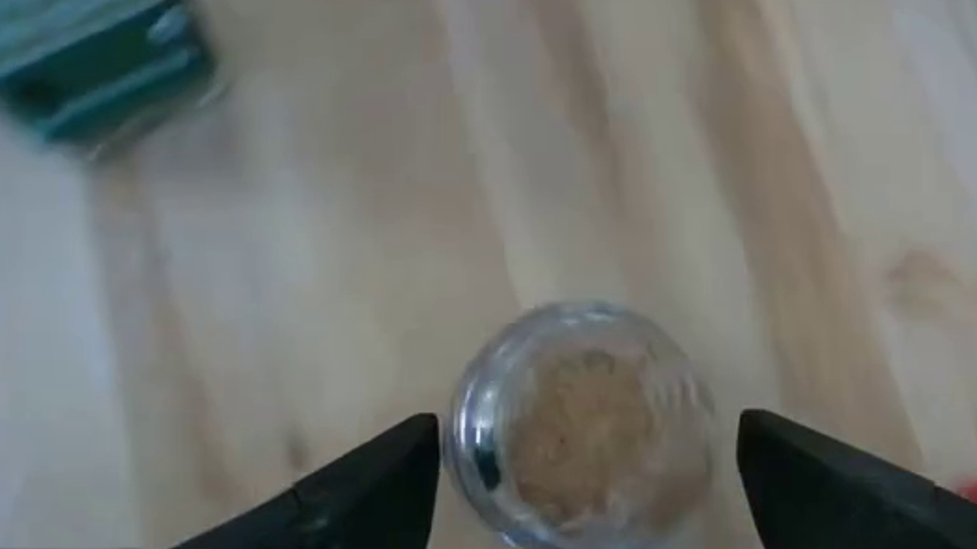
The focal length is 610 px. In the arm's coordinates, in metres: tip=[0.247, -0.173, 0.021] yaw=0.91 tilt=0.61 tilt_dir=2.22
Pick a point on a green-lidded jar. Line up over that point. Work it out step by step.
Green-lidded jar: at (88, 62)
Where the gripper would land: (546, 450)
Gap right in the picture ≈ -0.093 m
Gap up in the picture ≈ 0.069 m
Picture right, in the arm's axes = (cos(yaw), sin(yaw)) = (cos(0.91), sin(0.91)) = (0.614, 0.790)
Picture up, in the arm's axes = (-sin(yaw), cos(yaw)) = (-0.790, 0.614)
Move = gap right × picture right + gap up × picture up = -0.093 × (0.614, 0.790) + 0.069 × (-0.790, 0.614) = (-0.112, -0.031) m
New position = tip + move = (0.247, -0.173) + (-0.112, -0.031) = (0.135, -0.204) m
Distance to move = √((-0.112)² + (-0.031)²) = 0.116 m
Lined up before moving (within 0.02 m)? 0.116 ≥ 0.02, so no
